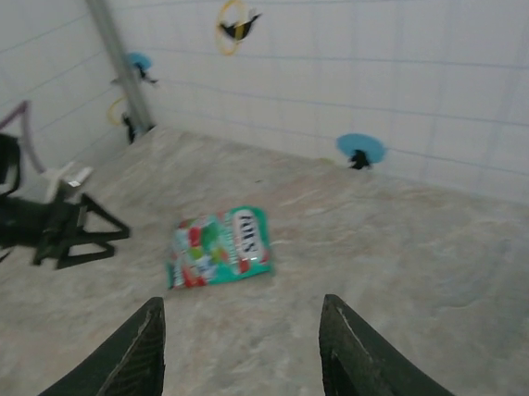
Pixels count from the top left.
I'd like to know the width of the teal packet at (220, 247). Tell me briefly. To fit around the teal packet at (220, 247), the fingers should spread 14.6 cm.
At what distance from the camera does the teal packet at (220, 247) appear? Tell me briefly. From the viewpoint of this photo, the teal packet at (220, 247) is 53.1 cm away.
